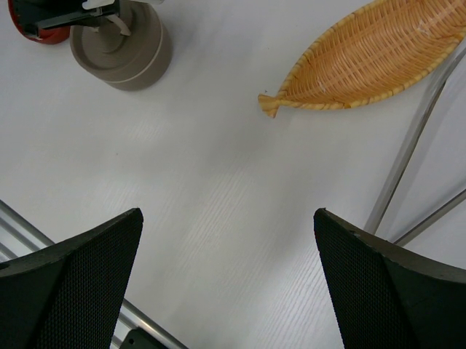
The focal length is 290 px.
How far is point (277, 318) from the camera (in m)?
0.334
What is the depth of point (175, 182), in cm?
37.5
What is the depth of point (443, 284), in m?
0.060
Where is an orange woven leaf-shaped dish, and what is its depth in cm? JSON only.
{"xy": [390, 43], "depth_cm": 32.7}
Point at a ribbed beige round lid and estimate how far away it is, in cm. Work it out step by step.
Position in the image: (129, 62)
Opposite edges: (86, 69), (164, 27)
Size in pixels = sqrt((164 - 86)^2 + (69 - 27)^2) = 89 px
Physical size: about 11.0 cm
Distance = focal length * physical size / size in pixels = 290 * 11.0 / 89 = 35.8 cm
